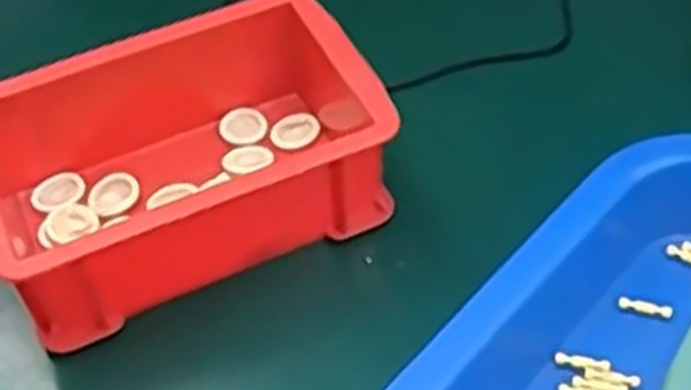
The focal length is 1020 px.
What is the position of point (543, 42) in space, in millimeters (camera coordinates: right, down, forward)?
(91, -70, 469)

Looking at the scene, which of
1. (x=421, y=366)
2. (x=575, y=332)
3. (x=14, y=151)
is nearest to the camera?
(x=421, y=366)

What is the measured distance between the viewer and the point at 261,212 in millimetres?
367

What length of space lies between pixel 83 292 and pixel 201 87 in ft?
0.370

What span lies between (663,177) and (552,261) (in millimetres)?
62

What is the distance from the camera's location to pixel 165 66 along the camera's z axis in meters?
0.416

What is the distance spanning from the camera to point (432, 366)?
319 mm

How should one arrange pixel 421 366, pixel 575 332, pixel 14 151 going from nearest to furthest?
1. pixel 421 366
2. pixel 575 332
3. pixel 14 151

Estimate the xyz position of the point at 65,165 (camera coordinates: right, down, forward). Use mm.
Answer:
(-116, -12, 424)

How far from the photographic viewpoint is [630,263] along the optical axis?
0.376 metres

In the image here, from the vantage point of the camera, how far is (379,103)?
0.367 meters

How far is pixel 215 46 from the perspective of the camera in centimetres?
41.9

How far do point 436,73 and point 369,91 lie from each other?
9.6 centimetres

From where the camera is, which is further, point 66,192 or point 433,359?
point 66,192

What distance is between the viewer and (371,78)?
37.3 cm

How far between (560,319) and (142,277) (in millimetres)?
148

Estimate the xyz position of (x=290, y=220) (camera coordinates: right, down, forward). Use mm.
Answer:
(-20, 10, 383)

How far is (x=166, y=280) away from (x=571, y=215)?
5.80 inches

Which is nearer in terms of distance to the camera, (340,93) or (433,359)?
(433,359)

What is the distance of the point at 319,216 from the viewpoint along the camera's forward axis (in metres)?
0.389

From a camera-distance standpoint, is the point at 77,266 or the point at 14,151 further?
the point at 14,151

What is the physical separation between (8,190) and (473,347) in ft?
0.670

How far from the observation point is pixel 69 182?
42.2cm
